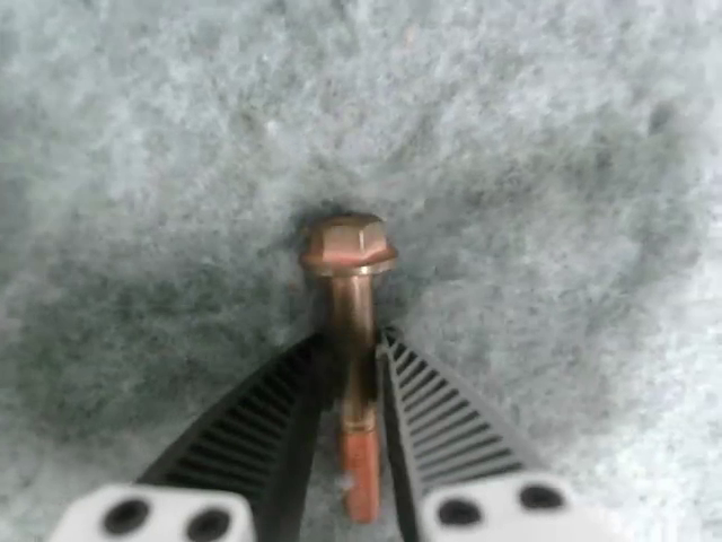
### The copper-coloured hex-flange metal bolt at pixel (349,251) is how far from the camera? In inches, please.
Looking through the camera, the copper-coloured hex-flange metal bolt at pixel (349,251) is about 4.0 in away.

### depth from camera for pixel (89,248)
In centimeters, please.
Pixel (89,248) is at a depth of 10.4 cm.

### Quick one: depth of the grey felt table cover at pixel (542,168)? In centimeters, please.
The z-distance from the camera to the grey felt table cover at pixel (542,168) is 11.2 cm.

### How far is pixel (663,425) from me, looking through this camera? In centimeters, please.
Pixel (663,425) has a depth from the camera of 13.4 cm.

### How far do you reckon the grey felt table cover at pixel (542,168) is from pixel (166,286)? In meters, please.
The distance from the grey felt table cover at pixel (542,168) to pixel (166,286) is 0.085 m.

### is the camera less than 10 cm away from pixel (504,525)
yep

